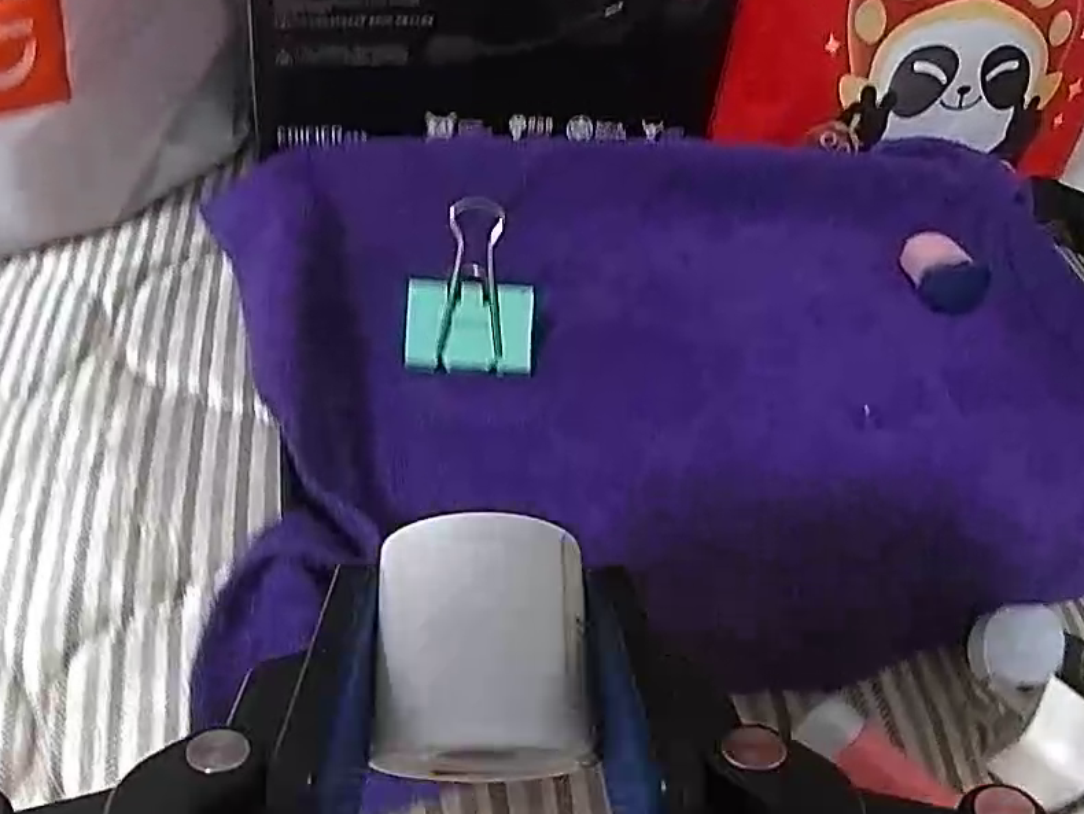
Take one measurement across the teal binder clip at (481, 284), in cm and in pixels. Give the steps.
Actual size: about 3.8 cm
Opposite edges: (409, 283), (527, 286)
Size in the image = sqrt((527 - 409)^2 + (286 - 283)^2) = 118 px
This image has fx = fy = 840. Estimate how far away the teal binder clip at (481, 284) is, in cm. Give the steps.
Depth = focal length * actual size / size in the image = 840 * 3.8 / 118 = 27.1 cm
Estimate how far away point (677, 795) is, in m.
0.07
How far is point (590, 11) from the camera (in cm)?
32.7
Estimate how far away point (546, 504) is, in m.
0.24
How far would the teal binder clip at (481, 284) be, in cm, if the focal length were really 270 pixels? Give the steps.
Depth = focal length * actual size / size in the image = 270 * 3.8 / 118 = 8.7 cm
